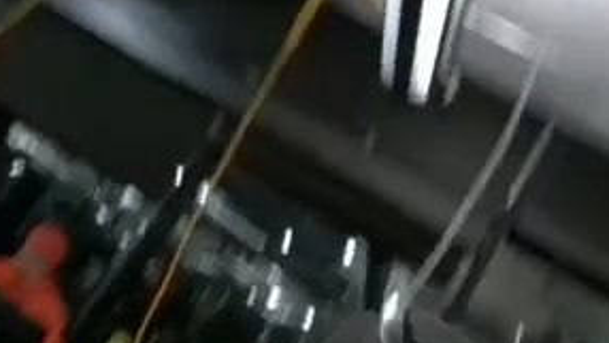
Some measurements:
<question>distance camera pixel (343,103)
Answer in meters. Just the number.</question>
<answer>3.44</answer>
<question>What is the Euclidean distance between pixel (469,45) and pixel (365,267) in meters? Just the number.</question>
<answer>1.23</answer>
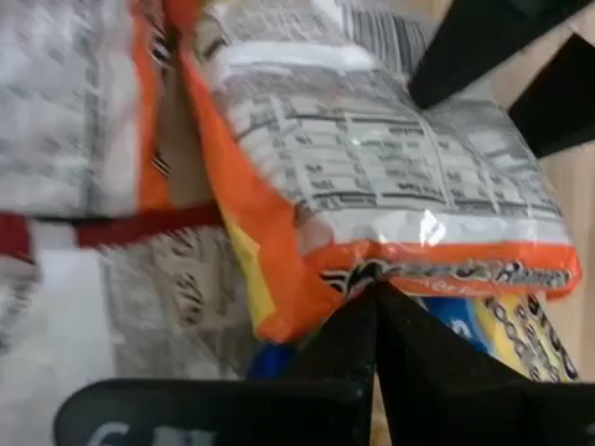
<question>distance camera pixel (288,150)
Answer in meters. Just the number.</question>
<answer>0.09</answer>
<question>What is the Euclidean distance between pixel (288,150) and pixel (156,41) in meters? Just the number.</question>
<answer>0.04</answer>
